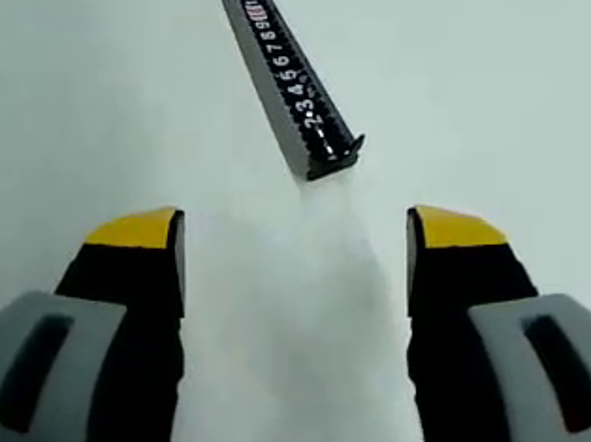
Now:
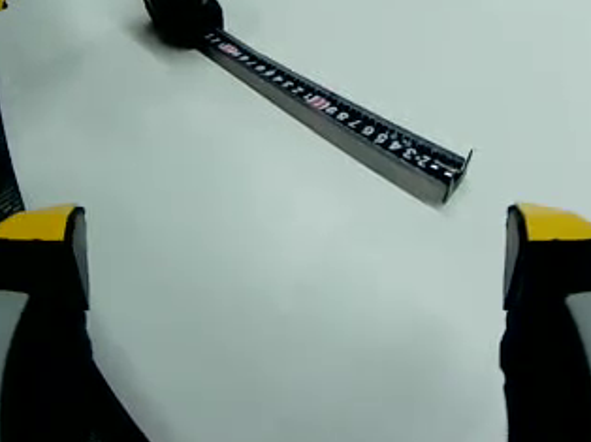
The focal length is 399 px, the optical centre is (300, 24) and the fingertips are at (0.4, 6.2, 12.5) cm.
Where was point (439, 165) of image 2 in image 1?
[325, 135]
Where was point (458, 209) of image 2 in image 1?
[322, 196]
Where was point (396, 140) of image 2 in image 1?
[301, 83]
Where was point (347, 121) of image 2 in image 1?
[268, 42]
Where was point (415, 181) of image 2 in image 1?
[290, 140]
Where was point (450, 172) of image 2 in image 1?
[331, 150]
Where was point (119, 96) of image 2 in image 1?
out of view
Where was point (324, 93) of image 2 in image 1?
[269, 5]
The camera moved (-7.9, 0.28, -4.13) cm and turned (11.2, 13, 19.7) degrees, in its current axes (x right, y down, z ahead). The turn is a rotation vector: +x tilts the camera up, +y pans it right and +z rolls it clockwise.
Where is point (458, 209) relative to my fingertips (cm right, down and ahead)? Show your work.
Same point in image 1: (322, 196)
Lens distortion: too large to triangulate
Depth: about 18.5 cm
Right of the camera: about 8.4 cm
Down from the camera: about 10.0 cm
Offset = (right, down, depth) - fingertips = (8.4, 10.0, 18.5) - (0.4, 6.2, 12.5) = (8.0, 3.8, 6.0) cm
Between the fingers? no
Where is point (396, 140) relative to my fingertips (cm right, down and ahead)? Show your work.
Same point in image 1: (301, 83)
Lens distortion: small
With the camera's turn undone = (301, 83) rotated by (-11.2, -13, -19.7) degrees = (244, 179)
Disparity in x = 244 - 396 = -152 px
Pixels from centre = 244 - 300 = -56 px
Depth = (focal length * move right - pixels from centre * move ahead) / disparity = (399 * (-7.9) - (-56) * (-4.13)) / (-152) = (-3152.1 - 231.28) / (-152) = -3383.38 / (-152) = 22.3 cm
Right of the camera: about 5.6 cm
Down from the camera: about 6.8 cm
Offset = (right, down, depth) - fingertips = (5.6, 6.8, 22.3) - (0.4, 6.2, 12.5) = (5.2, 0.6, 9.8) cm
Between the fingers? no
